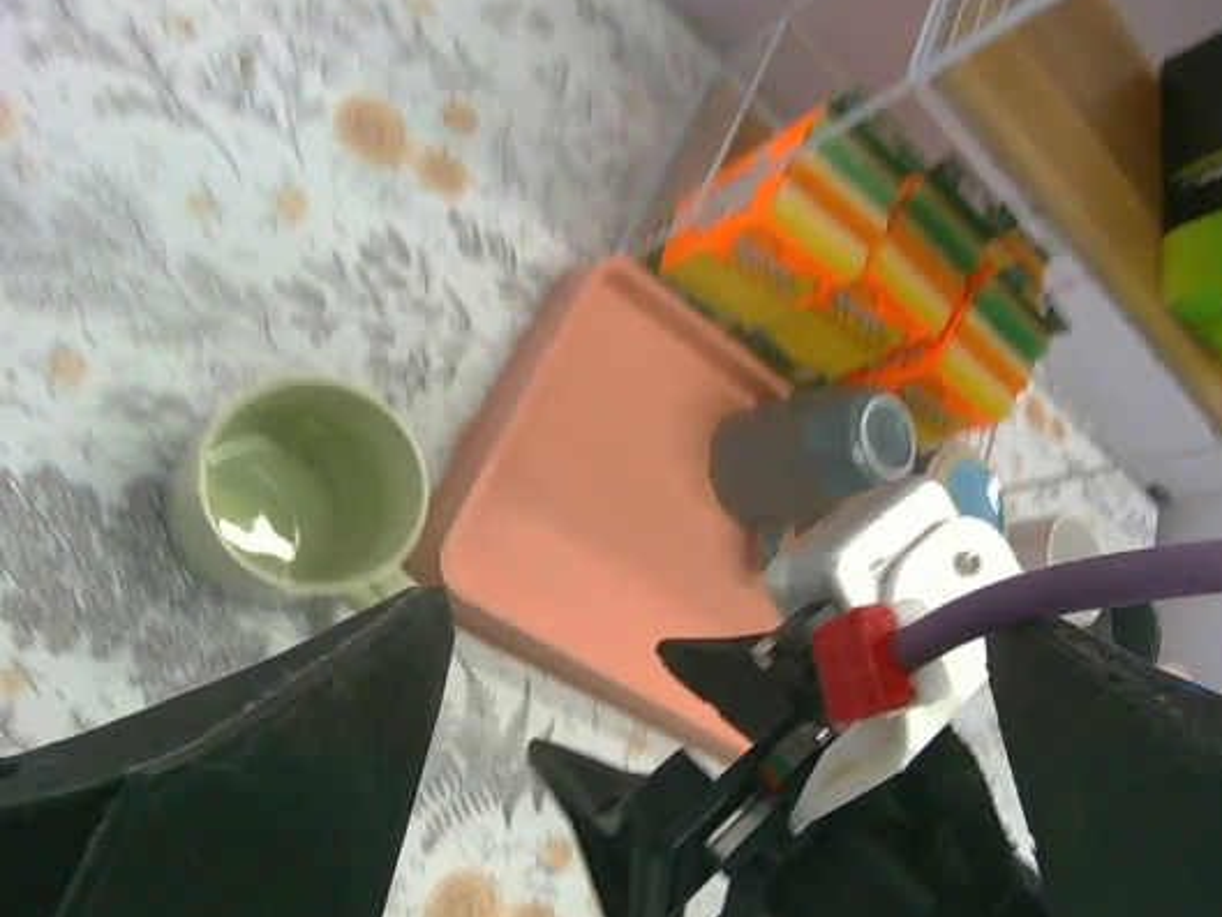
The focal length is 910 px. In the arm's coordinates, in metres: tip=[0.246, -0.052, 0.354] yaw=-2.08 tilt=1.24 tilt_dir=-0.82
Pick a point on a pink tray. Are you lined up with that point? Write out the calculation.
Pink tray: pixel (583, 537)
Spot straight below the gripper: (207, 680)
Error right in the image ≈ 0.176 m
Error up in the image ≈ 0.087 m
Image right, in the arm's axes = (cos(yaw), sin(yaw)) = (cos(-2.08), sin(-2.08)) = (-0.487, -0.873)
Image up, in the arm's axes = (-sin(yaw), cos(yaw)) = (0.873, -0.487)
Move = error right × image right + error up × image up = 0.176 × (-0.487, -0.873) + 0.087 × (0.873, -0.487) = (-0.010, -0.196) m
Goal = tip + move = (0.246, -0.052) + (-0.010, -0.196) = (0.236, -0.248) m
Distance to move = √((-0.010)² + (-0.196)²) = 0.196 m
Lined up (within 0.02 m)? 0.196 ≥ 0.02, so no
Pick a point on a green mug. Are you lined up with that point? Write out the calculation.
Green mug: pixel (301, 497)
Spot straight below the gripper: (207, 680)
Error right in the image ≈ 0.028 m
Error up in the image ≈ 0.087 m
Image right, in the arm's axes = (cos(yaw), sin(yaw)) = (cos(-2.08), sin(-2.08)) = (-0.487, -0.873)
Image up, in the arm's axes = (-sin(yaw), cos(yaw)) = (0.873, -0.487)
Move = error right × image right + error up × image up = 0.028 × (-0.487, -0.873) + 0.087 × (0.873, -0.487) = (0.062, -0.067) m
Goal = tip + move = (0.246, -0.052) + (0.062, -0.067) = (0.308, -0.119) m
Distance to move = √(0.062² + (-0.067)²) = 0.091 m
Lined up (within 0.02 m)? 0.091 ≥ 0.02, so no
